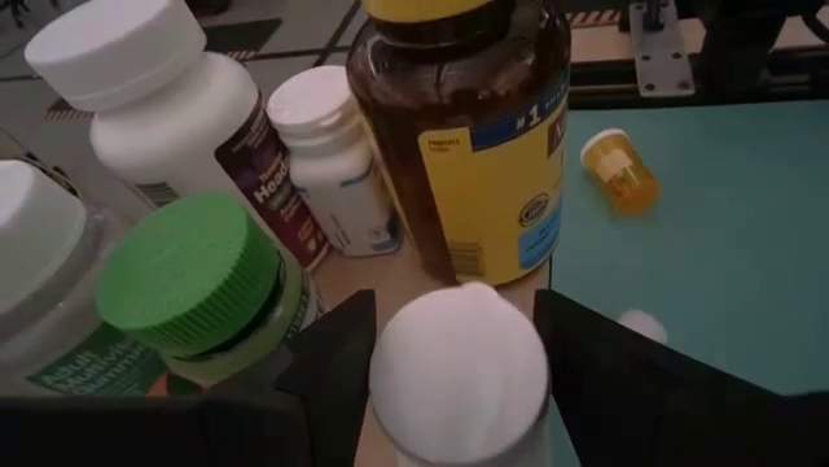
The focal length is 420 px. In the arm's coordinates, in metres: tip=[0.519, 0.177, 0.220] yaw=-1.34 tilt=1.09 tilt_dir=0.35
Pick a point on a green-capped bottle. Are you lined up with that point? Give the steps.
Green-capped bottle: at (192, 279)
Going straight down, the gripper lands: below the picture
Error right in the picture: about -0.063 m
Error up in the picture: about 0.004 m
Picture right, in the arm's axes = (cos(yaw), sin(yaw)) = (cos(-1.34), sin(-1.34)) = (0.229, -0.973)
Picture up, in the arm's axes = (-sin(yaw), cos(yaw)) = (0.973, 0.229)
Move = error right * picture right + error up * picture up = -0.063 * (0.229, -0.973) + 0.004 * (0.973, 0.229) = (-0.011, 0.062) m
Goal = tip + move = (0.519, 0.177) + (-0.011, 0.062) = (0.508, 0.239) m
Distance to move = sqrt((-0.011)^2 + 0.062^2) = 0.063 m
Lined up (within 0.02 m)? 0.063 >= 0.02, so no
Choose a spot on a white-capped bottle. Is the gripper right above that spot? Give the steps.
White-capped bottle: at (456, 376)
Going straight down, the gripper lands: below the picture
Error right in the picture: about 0.001 m
Error up in the picture: about -0.025 m (measured parallel to the ground, though from here the point appears above the landing spot)
Picture right, in the arm's axes = (cos(yaw), sin(yaw)) = (cos(-1.34), sin(-1.34)) = (0.229, -0.973)
Picture up, in the arm's axes = (-sin(yaw), cos(yaw)) = (0.973, 0.229)
Move = error right * picture right + error up * picture up = 0.001 * (0.229, -0.973) + (-0.025) * (0.973, 0.229) = (-0.024, -0.007) m
Goal = tip + move = (0.519, 0.177) + (-0.024, -0.007) = (0.495, 0.170) m
Distance to move = sqrt((-0.024)^2 + (-0.007)^2) = 0.025 m
Lined up (within 0.02 m)? 0.025 >= 0.02, so no
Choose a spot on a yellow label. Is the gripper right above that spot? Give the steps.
Yellow label: at (486, 195)
Going straight down, the gripper lands: below the picture
Error right in the picture: about 0.012 m
Error up in the picture: about 0.043 m
Picture right, in the arm's axes = (cos(yaw), sin(yaw)) = (cos(-1.34), sin(-1.34)) = (0.229, -0.973)
Picture up, in the arm's axes = (-sin(yaw), cos(yaw)) = (0.973, 0.229)
Move = error right * picture right + error up * picture up = 0.012 * (0.229, -0.973) + 0.043 * (0.973, 0.229) = (0.045, -0.002) m
Goal = tip + move = (0.519, 0.177) + (0.045, -0.002) = (0.564, 0.175) m
Distance to move = sqrt(0.045^2 + (-0.002)^2) = 0.045 m
Lined up (within 0.02 m)? 0.045 >= 0.02, so no
